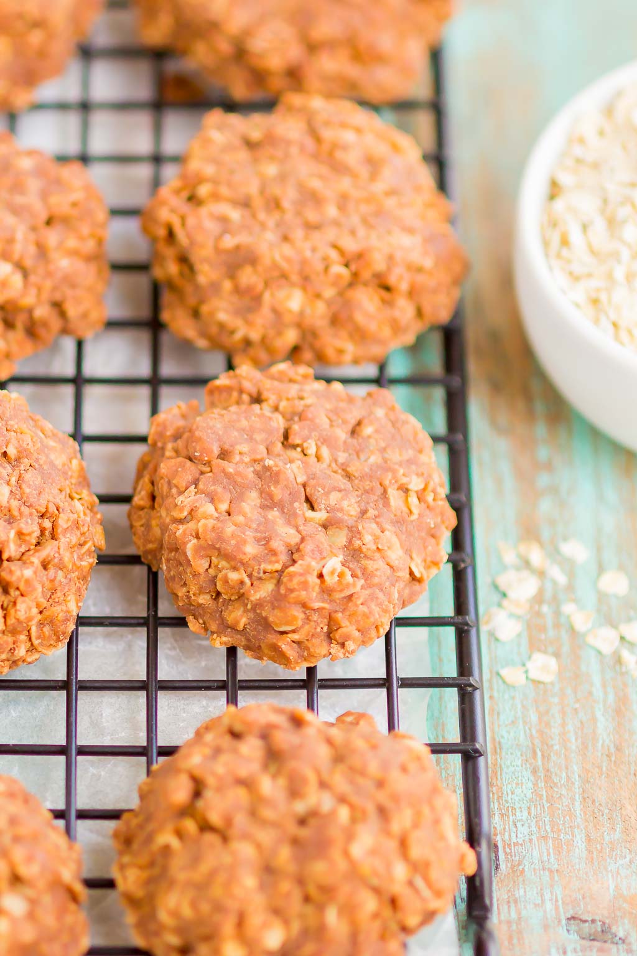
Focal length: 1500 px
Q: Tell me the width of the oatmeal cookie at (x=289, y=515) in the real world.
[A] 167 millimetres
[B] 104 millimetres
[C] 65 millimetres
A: C
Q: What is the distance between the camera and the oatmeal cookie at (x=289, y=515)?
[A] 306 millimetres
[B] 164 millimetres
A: A
